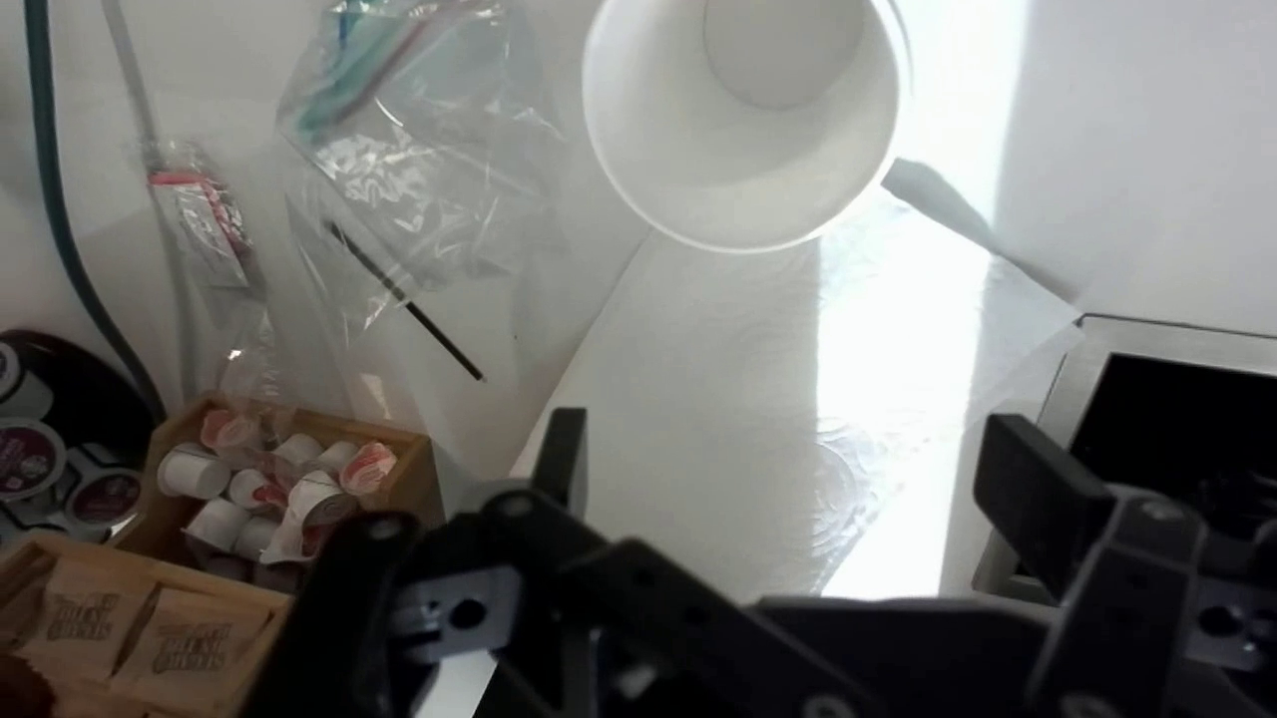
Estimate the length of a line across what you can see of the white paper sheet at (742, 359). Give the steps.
Real span: about 17.9 cm
Edges: (618, 285), (912, 461)
Span in the image = sqrt((912 - 618)^2 + (461 - 285)^2) = 343 px
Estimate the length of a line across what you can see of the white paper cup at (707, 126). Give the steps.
Real span: about 8.5 cm
Edges: (587, 126), (898, 126)
Span in the image = 898 - 587 = 311 px
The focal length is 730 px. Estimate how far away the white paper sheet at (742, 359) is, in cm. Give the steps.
Distance = focal length * real span / span in the image = 730 * 17.9 / 343 = 38.1 cm
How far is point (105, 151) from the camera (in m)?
0.415
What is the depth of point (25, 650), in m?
0.374
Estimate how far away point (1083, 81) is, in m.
0.270
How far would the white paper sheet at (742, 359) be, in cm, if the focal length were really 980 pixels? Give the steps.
Distance = focal length * real span / span in the image = 980 * 17.9 / 343 = 51.1 cm
